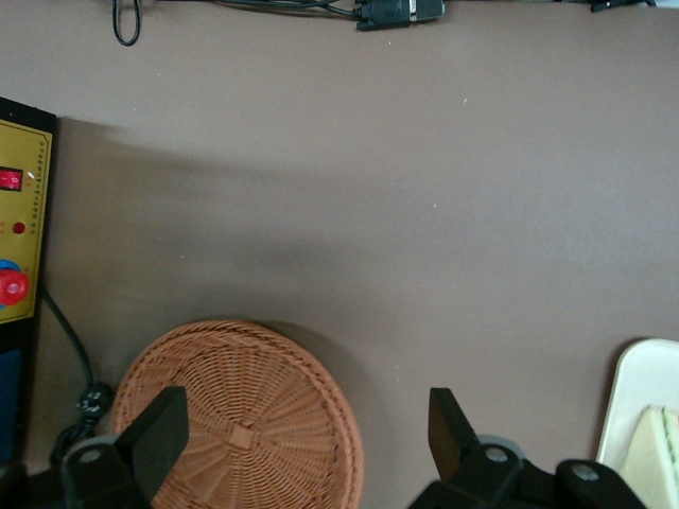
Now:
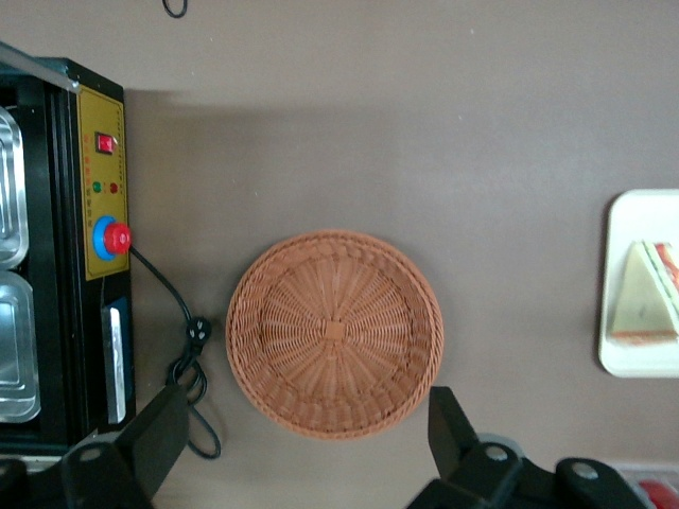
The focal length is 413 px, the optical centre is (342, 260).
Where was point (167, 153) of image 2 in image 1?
[95, 194]
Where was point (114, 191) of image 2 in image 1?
[19, 231]
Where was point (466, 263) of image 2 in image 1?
[417, 387]
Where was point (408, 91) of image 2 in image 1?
[375, 164]
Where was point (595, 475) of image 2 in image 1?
on the gripper
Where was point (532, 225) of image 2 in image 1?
[510, 356]
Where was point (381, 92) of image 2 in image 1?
[341, 160]
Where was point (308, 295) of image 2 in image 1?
[219, 387]
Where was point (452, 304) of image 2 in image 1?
[392, 434]
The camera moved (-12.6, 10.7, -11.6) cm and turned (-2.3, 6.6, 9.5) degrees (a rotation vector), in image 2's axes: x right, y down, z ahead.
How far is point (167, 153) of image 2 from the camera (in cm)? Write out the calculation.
In image 1: (95, 194)
Lens distortion: small
With the camera's turn undone = (95, 194) rotated by (2.3, -6.6, -9.5) degrees = (14, 220)
Shift in x = 14 - 167 = -153 px
Pixels from centre = 14 - 342 = -328 px
Depth = (focal length · move right - pixels from centre · move ahead) / shift = (413 · (-12.6) - (-328) · (-11.6)) / (-153) = (-5203.8 - 3804.8) / (-153) = -9008.6 / (-153) = 58.9 cm
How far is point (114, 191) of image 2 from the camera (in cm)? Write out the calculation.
In image 1: (19, 231)
Lens distortion: small
With the camera's turn undone = (19, 231) rotated by (2.3, -6.6, -9.5) degrees = (-68, 274)
Shift in x = -68 - 114 = -182 px
Pixels from centre = -68 - 342 = -410 px
Depth = (focal length · move right - pixels from centre · move ahead) / shift = (413 · (-12.6) - (-410) · (-11.6)) / (-182) = (-5203.8 - 4756) / (-182) = -9959.8 / (-182) = 54.7 cm
